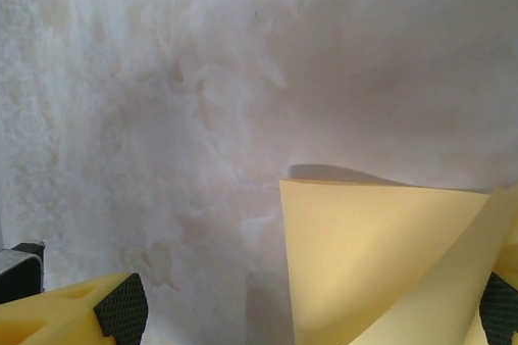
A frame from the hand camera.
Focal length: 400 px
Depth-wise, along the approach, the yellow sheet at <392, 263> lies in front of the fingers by 2cm.
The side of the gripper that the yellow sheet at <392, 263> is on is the right.
